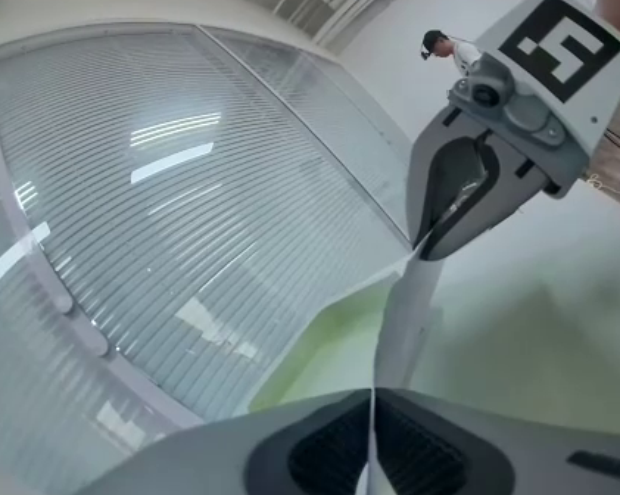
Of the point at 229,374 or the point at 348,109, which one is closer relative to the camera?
the point at 229,374

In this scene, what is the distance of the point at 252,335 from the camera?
1.500 feet

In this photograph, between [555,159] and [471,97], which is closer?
[555,159]

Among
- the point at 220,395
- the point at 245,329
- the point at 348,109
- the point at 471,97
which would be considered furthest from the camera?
the point at 348,109

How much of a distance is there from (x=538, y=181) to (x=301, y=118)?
1.050m

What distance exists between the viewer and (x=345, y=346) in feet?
1.088

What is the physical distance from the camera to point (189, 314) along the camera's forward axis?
41.3 cm

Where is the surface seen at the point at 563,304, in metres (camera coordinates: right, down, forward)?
(0.191, 0.036, 0.098)

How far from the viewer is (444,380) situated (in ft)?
0.473

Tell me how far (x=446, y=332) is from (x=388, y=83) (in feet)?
9.182

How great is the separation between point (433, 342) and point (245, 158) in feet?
2.308

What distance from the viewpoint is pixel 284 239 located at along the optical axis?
632mm

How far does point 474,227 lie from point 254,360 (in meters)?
0.455

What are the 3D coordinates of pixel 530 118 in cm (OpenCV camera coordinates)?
(12.4, -8.7, 8.7)

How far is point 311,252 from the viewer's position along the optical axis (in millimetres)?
661

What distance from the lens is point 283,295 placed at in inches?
21.43

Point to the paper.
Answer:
[405, 326]

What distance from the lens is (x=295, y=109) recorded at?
99.4 cm
